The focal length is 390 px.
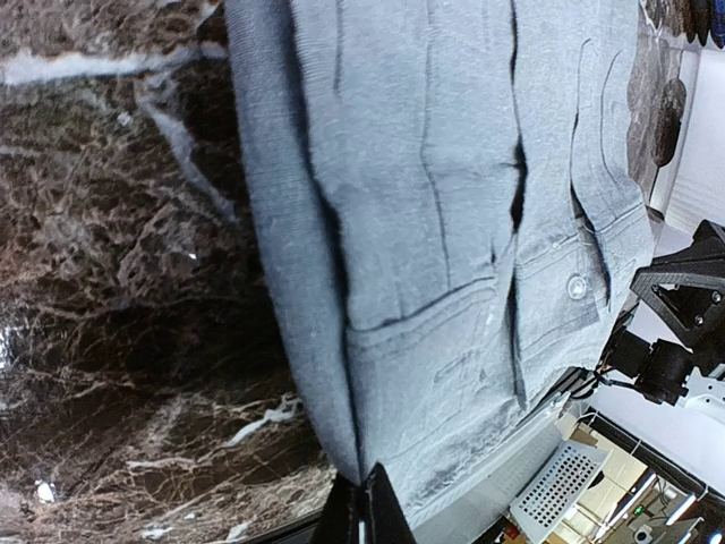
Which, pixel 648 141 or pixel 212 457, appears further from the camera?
pixel 648 141

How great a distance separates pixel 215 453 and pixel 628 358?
0.581 metres

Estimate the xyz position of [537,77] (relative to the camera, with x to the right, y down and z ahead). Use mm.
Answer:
(68, -72, 120)

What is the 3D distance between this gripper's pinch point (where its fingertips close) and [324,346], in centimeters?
3.7

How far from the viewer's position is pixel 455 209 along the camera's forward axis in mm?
112

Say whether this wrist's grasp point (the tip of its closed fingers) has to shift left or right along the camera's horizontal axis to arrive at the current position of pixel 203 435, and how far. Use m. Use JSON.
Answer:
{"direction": "left", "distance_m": 0.050}

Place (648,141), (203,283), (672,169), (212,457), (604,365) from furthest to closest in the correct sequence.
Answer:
(604,365), (672,169), (648,141), (212,457), (203,283)

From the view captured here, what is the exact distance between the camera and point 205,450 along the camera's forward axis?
11.5cm

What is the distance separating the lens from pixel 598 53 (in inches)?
5.57

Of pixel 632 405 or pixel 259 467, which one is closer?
pixel 259 467

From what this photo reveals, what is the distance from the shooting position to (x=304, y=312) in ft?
0.298

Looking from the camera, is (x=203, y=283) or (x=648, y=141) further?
(x=648, y=141)

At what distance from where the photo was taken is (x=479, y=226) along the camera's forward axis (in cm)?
12.2

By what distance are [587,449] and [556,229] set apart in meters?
0.719

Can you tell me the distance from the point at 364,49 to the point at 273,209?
42mm

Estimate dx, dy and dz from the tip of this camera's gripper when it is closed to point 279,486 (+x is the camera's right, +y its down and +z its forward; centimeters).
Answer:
(-3.4, 3.8, 5.6)

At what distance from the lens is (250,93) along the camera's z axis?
6.9 cm

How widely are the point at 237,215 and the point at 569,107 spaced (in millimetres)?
140

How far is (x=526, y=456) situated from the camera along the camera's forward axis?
46.6 cm

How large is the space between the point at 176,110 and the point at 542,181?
0.131 meters

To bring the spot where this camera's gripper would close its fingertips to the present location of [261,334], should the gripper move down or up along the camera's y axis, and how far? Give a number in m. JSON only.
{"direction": "up", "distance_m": 0.036}

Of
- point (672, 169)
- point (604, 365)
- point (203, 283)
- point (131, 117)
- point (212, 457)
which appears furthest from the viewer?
point (604, 365)

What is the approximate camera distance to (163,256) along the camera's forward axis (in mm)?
82

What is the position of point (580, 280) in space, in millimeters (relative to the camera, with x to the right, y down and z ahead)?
(118, 4, 178)

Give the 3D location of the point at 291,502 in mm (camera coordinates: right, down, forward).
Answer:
(-29, 108, 160)

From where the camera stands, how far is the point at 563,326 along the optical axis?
0.181 meters

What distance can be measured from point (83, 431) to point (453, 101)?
14.0 centimetres
